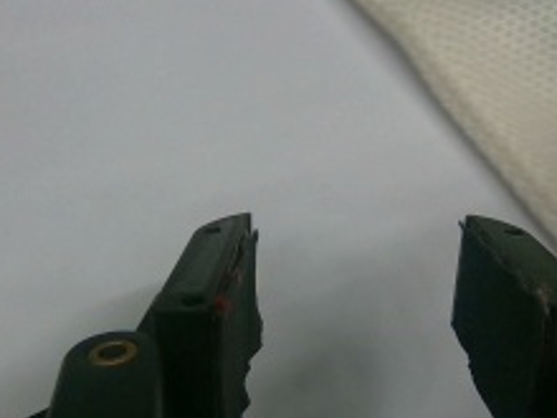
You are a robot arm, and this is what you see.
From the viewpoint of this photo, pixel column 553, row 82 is 7.2 inches away.
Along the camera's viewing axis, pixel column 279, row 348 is 5.1 inches out.
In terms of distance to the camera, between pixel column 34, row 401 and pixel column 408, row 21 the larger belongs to pixel column 408, row 21.
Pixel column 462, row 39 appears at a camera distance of 7.3 inches.
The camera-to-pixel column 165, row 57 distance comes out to 7.3 inches.
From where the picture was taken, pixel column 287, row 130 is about 6.6 inches away.
